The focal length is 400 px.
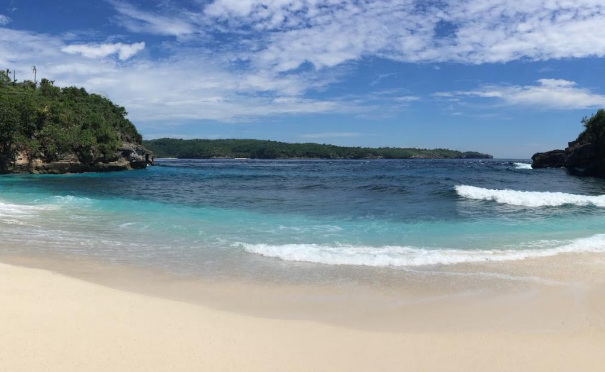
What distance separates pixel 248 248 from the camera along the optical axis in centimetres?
891

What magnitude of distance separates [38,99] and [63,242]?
49.3m

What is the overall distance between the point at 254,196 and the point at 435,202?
30.1 ft

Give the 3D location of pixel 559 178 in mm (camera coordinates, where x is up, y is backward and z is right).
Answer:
(738, -39709, 24393)

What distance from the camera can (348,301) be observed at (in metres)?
5.71

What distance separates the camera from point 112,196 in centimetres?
2003

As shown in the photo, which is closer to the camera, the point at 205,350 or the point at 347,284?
the point at 205,350

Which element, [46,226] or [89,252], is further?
[46,226]

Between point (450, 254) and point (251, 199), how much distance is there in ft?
41.8

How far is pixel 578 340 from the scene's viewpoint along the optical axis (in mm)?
4684

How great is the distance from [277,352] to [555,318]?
12.2ft

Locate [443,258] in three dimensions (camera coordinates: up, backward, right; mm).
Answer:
(-1453, -8316, 2821)

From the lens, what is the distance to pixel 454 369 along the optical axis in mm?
3814

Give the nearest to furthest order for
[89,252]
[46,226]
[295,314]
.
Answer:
1. [295,314]
2. [89,252]
3. [46,226]

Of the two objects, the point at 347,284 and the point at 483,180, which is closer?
the point at 347,284

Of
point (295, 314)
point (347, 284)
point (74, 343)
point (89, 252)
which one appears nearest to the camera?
point (74, 343)

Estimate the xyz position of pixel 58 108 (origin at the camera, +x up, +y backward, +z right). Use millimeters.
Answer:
(9272, -44948, -29280)

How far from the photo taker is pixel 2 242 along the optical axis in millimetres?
8607

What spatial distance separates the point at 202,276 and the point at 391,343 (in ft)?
11.6

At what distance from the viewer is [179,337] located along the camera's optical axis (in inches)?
160

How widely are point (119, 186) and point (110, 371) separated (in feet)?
86.0

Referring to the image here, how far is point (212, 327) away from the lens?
4.43m

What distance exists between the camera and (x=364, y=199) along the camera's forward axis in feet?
66.3
